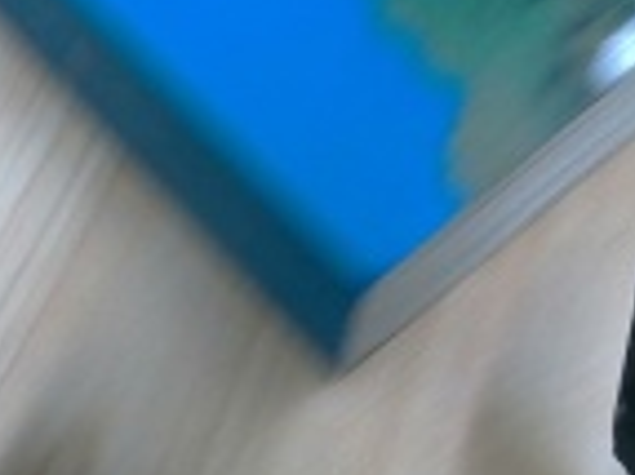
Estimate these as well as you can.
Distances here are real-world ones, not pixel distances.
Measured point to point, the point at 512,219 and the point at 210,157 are 3.9 cm apart.
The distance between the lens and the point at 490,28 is 10.3 cm.
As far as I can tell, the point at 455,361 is 11.8 cm from the camera.
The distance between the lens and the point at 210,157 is 10.1 cm.
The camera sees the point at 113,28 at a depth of 10.2 cm.
